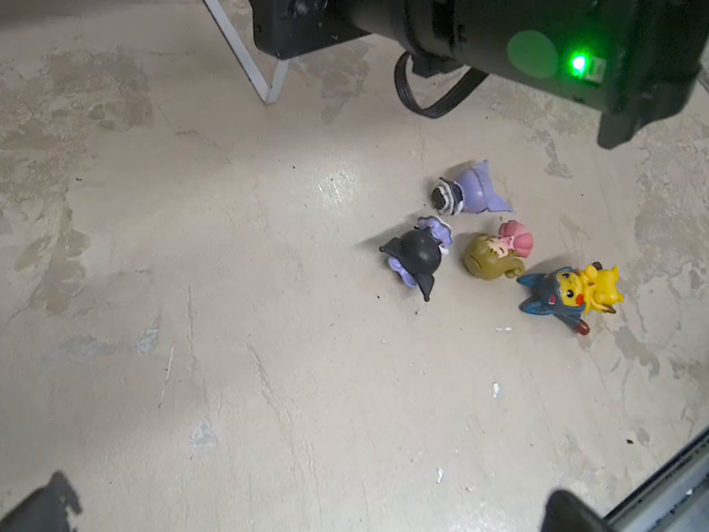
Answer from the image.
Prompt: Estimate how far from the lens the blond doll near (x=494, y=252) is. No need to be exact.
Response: roughly 16 inches

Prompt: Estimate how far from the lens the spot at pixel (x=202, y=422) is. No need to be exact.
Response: roughly 12 inches

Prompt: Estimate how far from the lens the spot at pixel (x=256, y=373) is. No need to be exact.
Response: roughly 13 inches

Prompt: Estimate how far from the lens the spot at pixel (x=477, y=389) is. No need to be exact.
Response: roughly 15 inches

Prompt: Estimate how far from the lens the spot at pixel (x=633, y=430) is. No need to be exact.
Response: roughly 17 inches

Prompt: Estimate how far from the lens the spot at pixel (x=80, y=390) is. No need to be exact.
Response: roughly 12 inches

